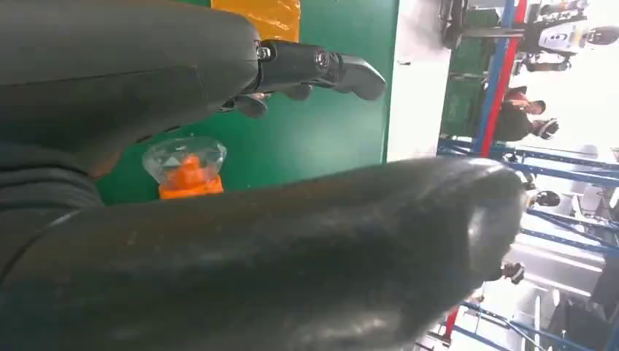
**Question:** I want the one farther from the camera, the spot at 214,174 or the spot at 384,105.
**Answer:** spot at 384,105

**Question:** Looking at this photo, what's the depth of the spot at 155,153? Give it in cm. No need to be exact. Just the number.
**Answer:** 23

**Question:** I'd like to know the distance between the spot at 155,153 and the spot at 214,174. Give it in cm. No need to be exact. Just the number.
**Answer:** 4

